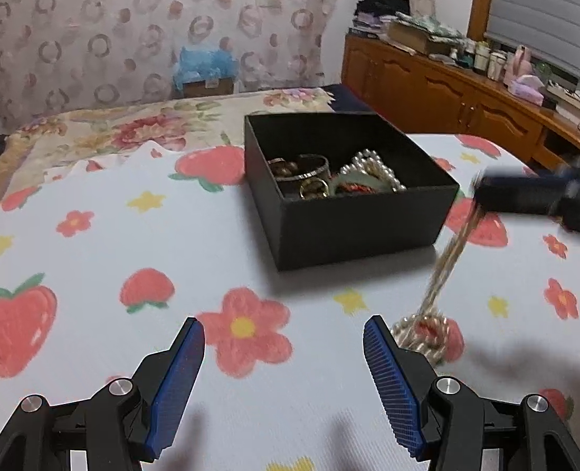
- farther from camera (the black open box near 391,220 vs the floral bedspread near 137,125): The floral bedspread
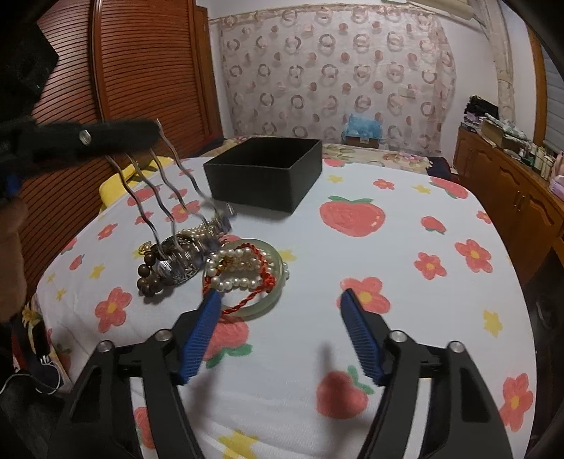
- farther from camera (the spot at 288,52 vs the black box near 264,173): The spot at 288,52
